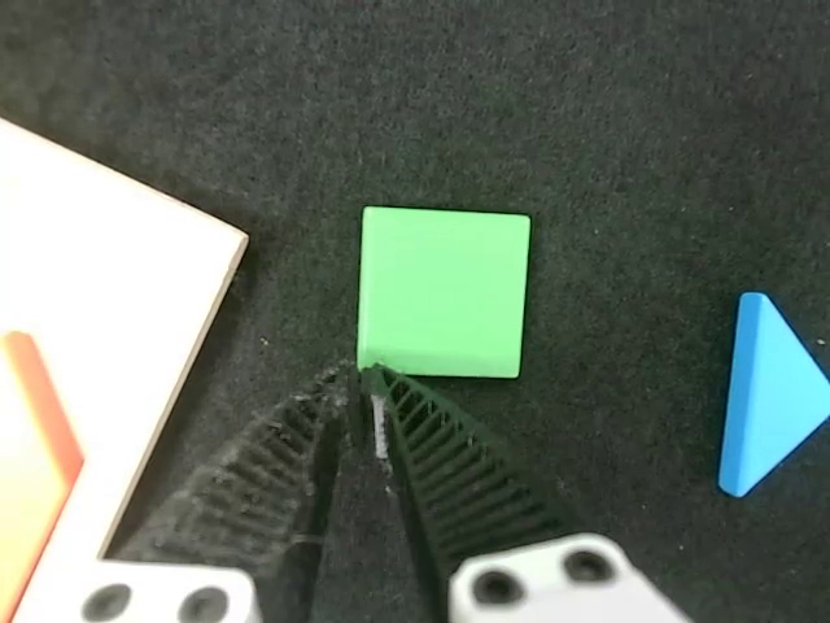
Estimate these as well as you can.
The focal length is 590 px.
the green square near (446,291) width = 0.037 metres
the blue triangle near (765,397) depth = 0.136 metres
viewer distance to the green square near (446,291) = 0.128 metres
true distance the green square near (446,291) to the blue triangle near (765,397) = 0.078 metres
